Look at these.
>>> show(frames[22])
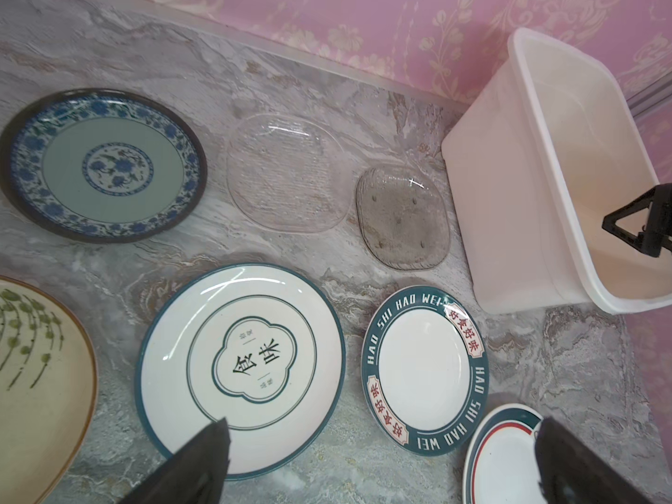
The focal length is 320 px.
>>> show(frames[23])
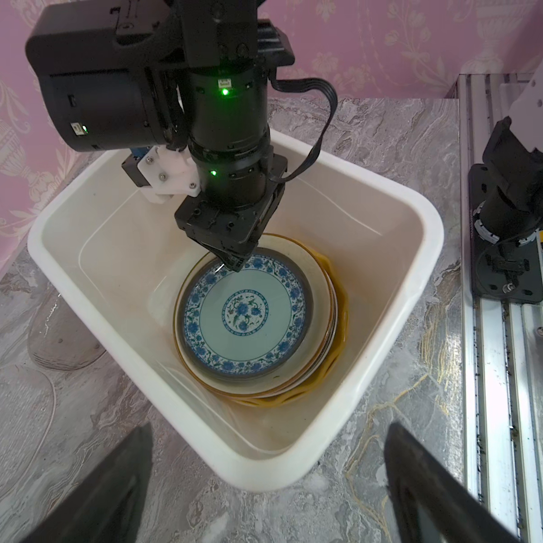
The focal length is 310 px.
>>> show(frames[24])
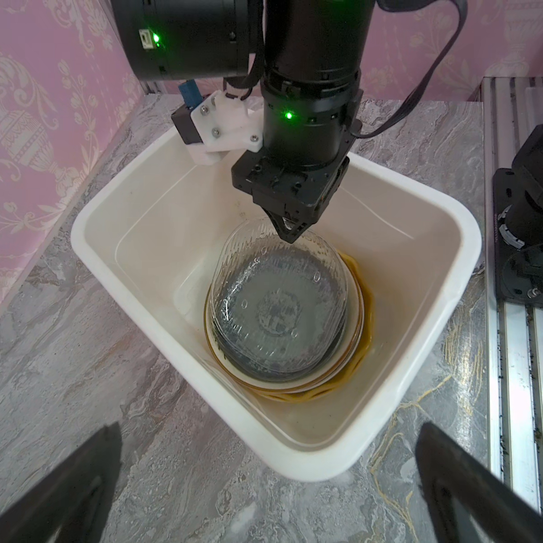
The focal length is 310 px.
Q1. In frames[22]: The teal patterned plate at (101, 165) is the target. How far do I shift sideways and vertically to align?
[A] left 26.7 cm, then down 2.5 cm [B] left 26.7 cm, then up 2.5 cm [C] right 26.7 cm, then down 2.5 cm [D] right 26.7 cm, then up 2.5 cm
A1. B

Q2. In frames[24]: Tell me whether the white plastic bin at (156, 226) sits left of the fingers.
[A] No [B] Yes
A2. B

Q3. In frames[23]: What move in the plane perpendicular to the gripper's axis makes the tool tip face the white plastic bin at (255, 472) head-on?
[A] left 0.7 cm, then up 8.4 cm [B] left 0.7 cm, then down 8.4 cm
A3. B

